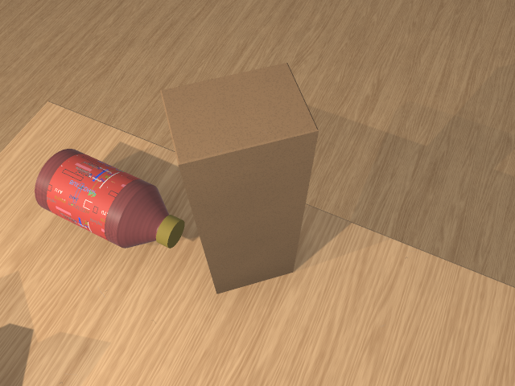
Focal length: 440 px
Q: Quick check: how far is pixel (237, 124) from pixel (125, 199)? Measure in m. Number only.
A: 0.20
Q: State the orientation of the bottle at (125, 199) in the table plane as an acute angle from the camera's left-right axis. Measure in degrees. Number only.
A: 27
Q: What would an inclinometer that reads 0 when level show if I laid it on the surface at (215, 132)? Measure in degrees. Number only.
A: 0
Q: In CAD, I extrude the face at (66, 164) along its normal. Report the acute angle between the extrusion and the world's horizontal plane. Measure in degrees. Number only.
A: 81
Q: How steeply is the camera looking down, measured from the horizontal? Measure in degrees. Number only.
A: 60
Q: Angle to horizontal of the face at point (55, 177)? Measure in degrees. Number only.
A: 19
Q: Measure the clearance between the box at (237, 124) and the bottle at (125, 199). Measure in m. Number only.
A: 0.02
